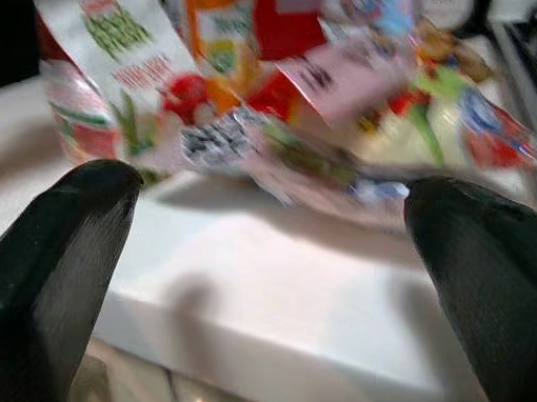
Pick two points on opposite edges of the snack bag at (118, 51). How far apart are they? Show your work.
Physical size ≈ 7.5 cm
Opposite edges: (44, 78), (175, 31)
Apparent size = √((175 − 44)² + (78 − 31)²) = 139 px
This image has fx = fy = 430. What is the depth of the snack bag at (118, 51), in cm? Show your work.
Depth = focal length × physical size ÷ apparent size = 430 × 7.5 ÷ 139 = 23.2 cm
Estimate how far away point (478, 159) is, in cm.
16.1
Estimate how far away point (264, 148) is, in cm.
20.4
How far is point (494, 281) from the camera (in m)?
0.070
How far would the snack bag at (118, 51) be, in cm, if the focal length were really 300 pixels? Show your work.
Depth = focal length × physical size ÷ apparent size = 300 × 7.5 ÷ 139 = 16.2 cm
